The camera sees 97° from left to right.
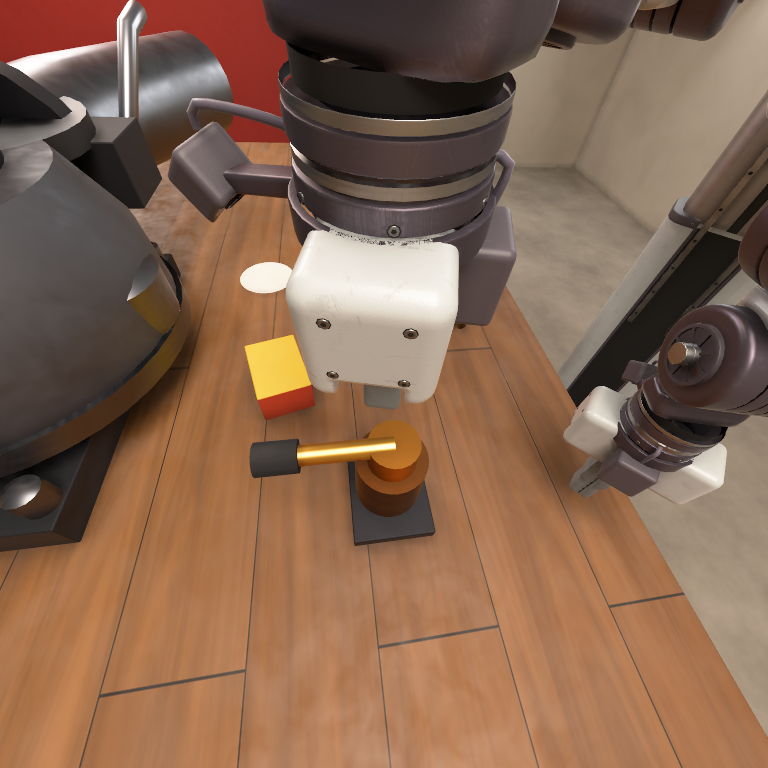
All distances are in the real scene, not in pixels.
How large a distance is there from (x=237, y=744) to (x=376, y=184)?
0.41 meters

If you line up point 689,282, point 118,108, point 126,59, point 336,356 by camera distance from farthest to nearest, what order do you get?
1. point 689,282
2. point 118,108
3. point 126,59
4. point 336,356

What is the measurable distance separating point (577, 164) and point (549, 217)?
1.18 metres

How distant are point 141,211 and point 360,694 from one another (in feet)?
3.24

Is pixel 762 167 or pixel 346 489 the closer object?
pixel 346 489

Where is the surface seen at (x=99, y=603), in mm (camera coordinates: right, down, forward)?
(-275, 212, 330)

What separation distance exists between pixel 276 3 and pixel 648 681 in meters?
0.51

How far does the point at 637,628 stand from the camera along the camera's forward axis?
13.44 inches

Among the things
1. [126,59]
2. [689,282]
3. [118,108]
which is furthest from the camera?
[689,282]

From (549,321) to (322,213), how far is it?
2010 millimetres

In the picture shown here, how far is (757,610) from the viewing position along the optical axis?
3.483 feet

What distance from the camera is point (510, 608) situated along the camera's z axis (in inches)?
13.62

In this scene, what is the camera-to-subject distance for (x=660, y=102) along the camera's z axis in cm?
241.5

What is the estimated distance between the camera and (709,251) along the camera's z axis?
26.09 inches

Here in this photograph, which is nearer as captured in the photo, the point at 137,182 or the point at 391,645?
the point at 391,645

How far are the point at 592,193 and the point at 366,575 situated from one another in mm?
3654

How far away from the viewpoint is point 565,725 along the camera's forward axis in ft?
0.97

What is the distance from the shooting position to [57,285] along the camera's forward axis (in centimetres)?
30.3

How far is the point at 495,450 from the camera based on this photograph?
1.495ft

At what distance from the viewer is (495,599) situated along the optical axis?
0.35 metres

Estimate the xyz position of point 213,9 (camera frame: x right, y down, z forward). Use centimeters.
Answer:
(-105.2, -231.1, 210.3)

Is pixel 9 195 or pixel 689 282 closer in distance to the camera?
pixel 9 195

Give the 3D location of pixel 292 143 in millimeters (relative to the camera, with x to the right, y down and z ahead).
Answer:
(-24, -64, 91)
